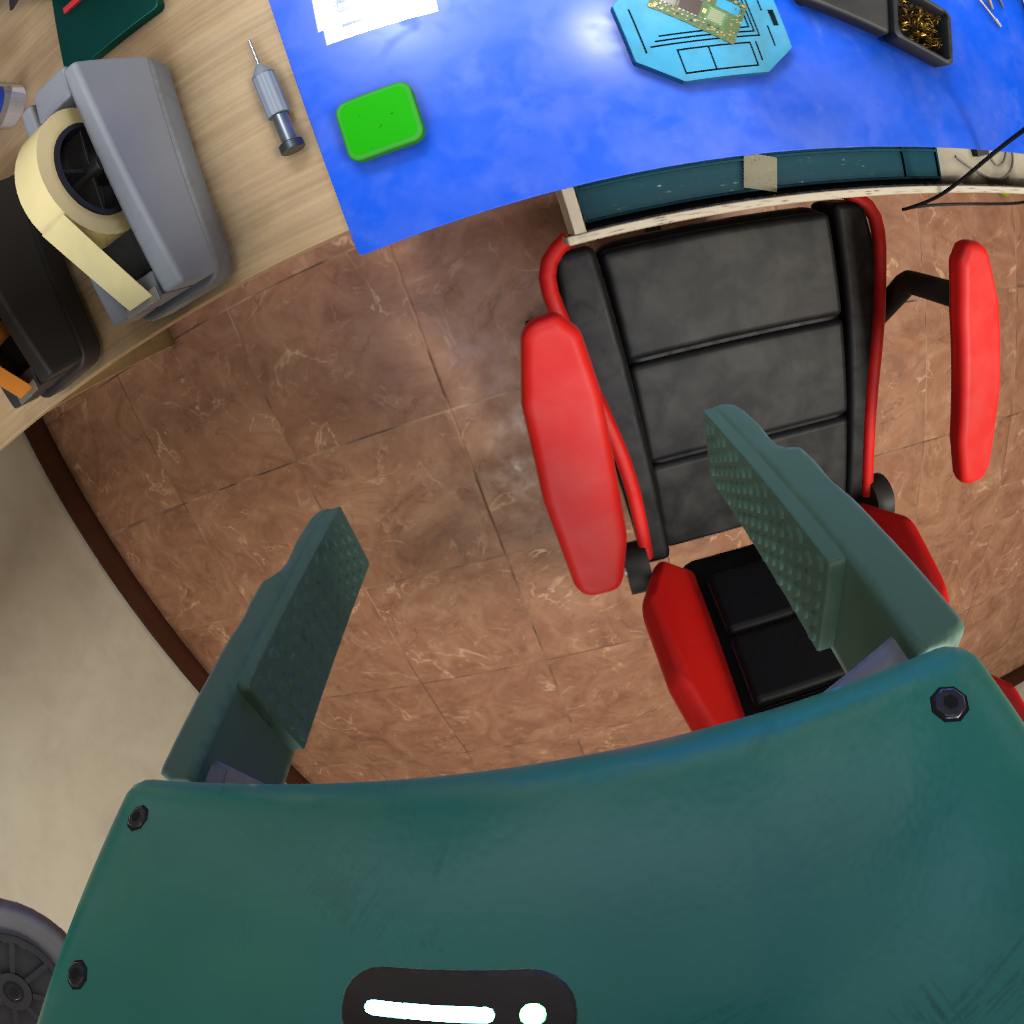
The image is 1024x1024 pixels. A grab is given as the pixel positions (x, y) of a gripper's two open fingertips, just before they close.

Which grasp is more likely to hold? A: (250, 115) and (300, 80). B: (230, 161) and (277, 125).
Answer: A

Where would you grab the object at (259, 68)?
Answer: [[252, 108], [297, 83]]

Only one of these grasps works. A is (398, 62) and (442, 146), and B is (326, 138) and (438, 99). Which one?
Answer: B

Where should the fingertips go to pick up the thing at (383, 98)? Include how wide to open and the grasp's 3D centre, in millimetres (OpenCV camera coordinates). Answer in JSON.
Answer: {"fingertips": [[332, 144], [435, 106]], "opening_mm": 77, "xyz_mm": [-89, -266, 286]}

